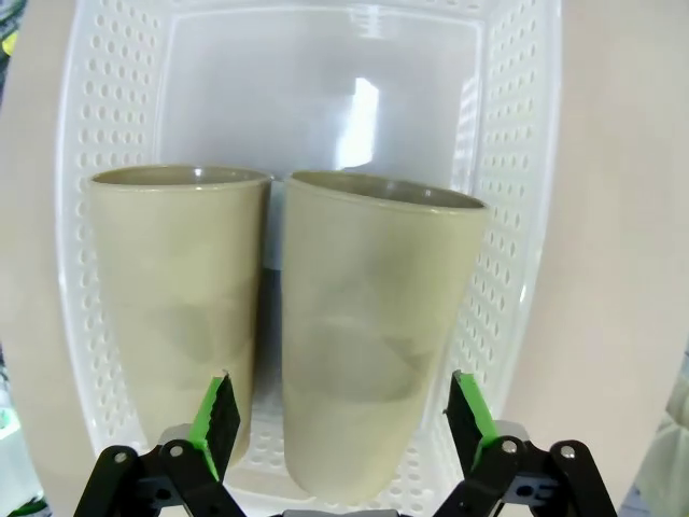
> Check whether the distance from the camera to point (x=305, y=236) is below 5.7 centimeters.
no
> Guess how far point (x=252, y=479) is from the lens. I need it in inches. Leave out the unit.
8.1
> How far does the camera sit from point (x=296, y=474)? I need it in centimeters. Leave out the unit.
19.2
